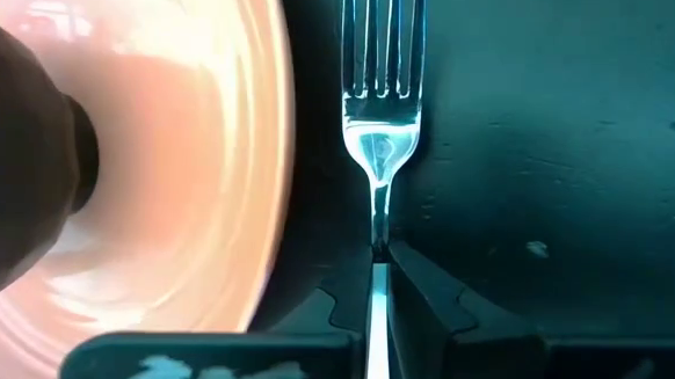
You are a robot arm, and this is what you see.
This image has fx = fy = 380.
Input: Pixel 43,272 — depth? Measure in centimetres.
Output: approximately 18 cm
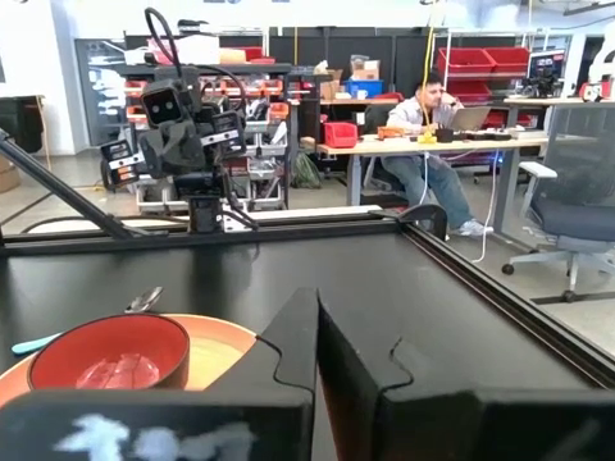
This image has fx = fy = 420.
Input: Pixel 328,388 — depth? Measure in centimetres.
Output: approximately 9 cm
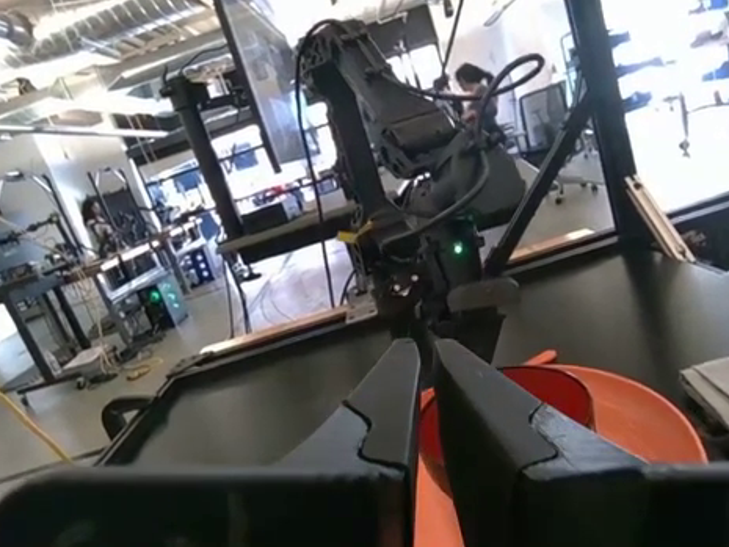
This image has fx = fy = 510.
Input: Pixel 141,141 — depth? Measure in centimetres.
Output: approximately 513 cm
